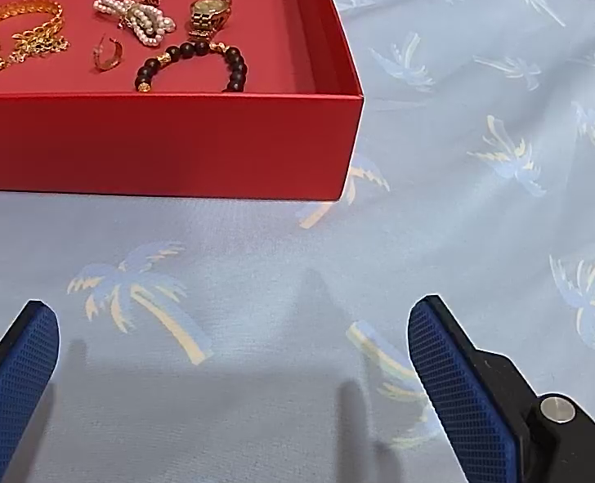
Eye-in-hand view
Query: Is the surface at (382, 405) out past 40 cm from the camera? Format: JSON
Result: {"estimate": false}
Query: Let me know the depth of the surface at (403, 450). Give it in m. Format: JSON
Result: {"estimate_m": 0.137}
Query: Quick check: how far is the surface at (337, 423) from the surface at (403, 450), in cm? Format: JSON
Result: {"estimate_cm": 2.1}
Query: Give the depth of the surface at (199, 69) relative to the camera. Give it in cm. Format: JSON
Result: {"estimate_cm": 24.8}
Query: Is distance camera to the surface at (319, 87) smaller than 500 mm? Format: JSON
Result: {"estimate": true}
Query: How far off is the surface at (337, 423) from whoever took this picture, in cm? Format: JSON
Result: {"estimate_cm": 14.2}
